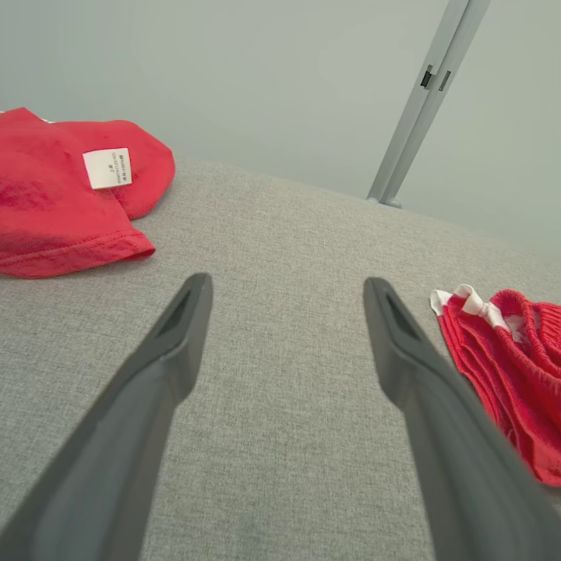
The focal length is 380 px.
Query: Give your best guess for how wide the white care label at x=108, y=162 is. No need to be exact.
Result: About 28 millimeters
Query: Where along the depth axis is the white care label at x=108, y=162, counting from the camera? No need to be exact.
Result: About 257 millimeters
